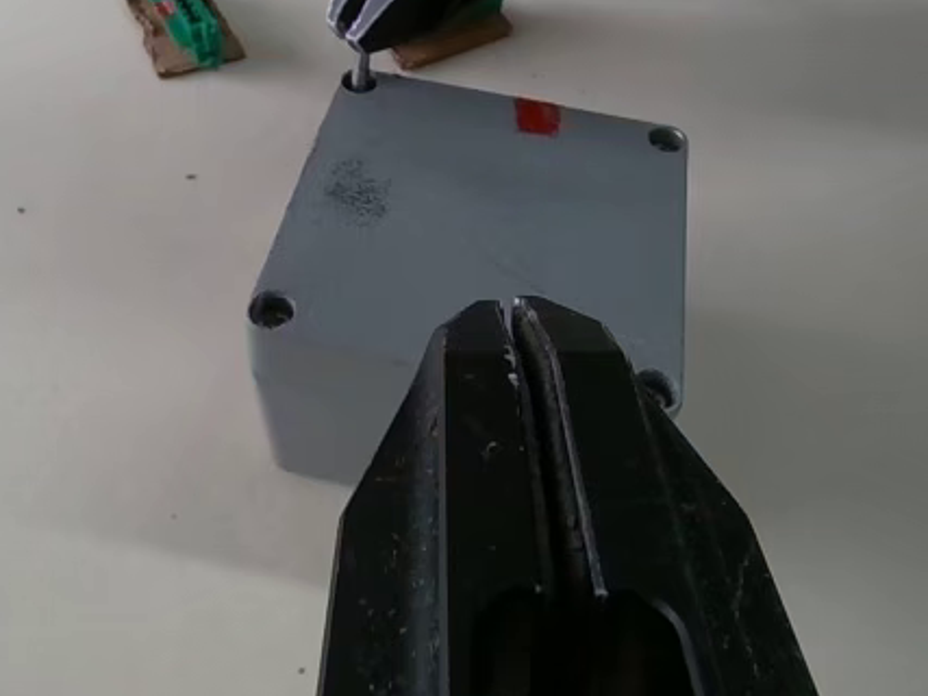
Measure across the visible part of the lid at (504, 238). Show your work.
True size ≈ 7.7 cm
Endpoints: (292, 201), (683, 270)
Size in the image = √((683 − 292)² + (270 − 201)²) = 397 px
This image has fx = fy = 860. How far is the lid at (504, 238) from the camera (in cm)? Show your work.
Distance from the camera = focal length × true size / size in the image = 860 × 7.7 / 397 = 16.7 cm
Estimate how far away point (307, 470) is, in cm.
19.0
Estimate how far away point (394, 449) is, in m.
0.071
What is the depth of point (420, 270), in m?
0.160
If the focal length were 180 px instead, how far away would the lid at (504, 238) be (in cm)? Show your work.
Distance from the camera = focal length × true size / size in the image = 180 × 7.7 / 397 = 3.5 cm
